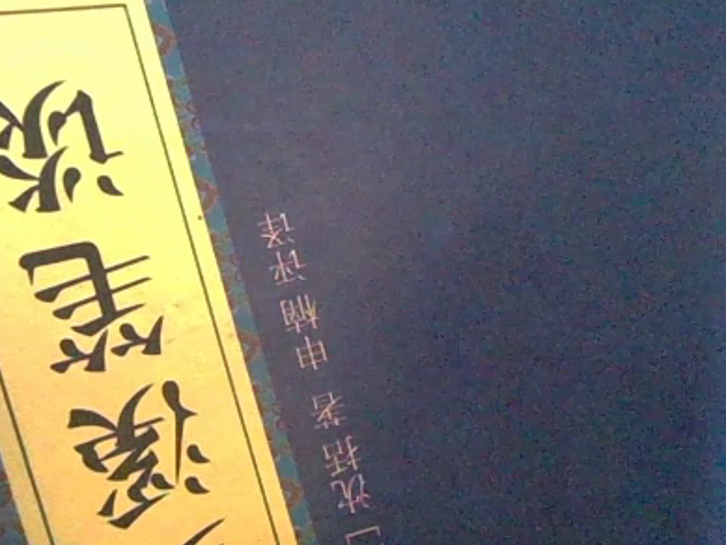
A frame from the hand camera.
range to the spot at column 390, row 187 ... 4.1 inches
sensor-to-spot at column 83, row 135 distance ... 3.5 inches
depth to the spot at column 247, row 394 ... 3.6 inches
